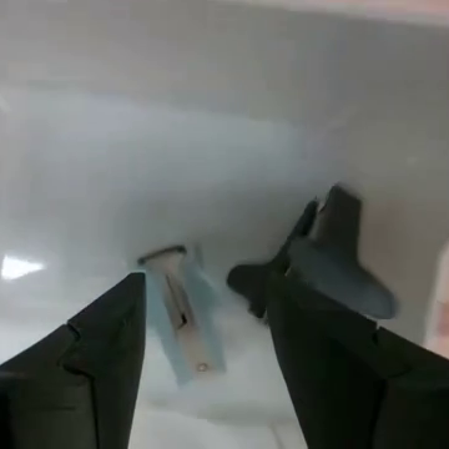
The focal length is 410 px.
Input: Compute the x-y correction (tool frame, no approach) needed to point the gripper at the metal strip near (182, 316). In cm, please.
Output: left 0.5 cm and down 3.7 cm
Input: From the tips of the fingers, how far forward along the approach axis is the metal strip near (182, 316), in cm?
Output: 5.2 cm
